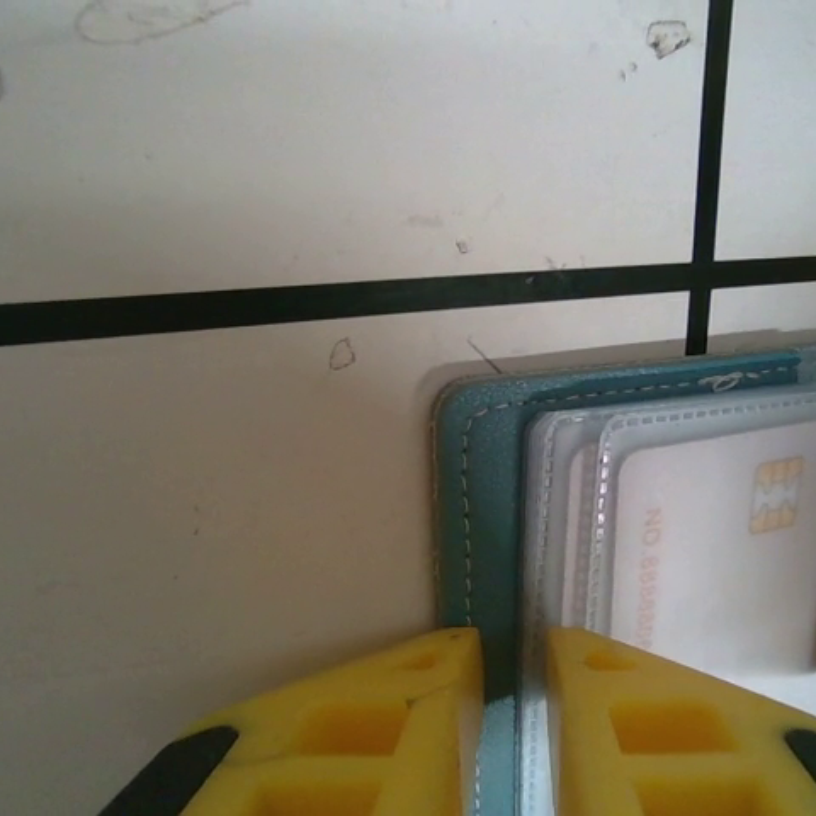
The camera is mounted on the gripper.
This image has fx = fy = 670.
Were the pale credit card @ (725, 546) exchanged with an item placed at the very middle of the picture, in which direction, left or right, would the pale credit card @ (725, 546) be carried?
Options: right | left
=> left
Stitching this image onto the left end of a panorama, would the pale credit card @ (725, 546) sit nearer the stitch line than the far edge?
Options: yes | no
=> yes
